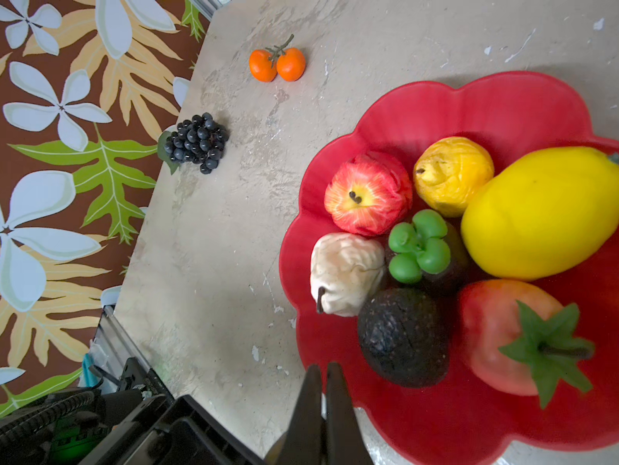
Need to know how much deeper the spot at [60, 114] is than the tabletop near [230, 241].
0.116 metres
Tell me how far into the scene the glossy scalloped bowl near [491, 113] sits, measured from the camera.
0.186 metres
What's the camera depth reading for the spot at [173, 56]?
0.643 metres
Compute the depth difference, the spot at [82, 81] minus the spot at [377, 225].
0.332 metres
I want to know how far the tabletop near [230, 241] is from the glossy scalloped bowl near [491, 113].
0.346 metres
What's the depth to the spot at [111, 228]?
0.610 metres
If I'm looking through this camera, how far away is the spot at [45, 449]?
0.199 metres
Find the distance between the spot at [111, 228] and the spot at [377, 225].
0.647 metres
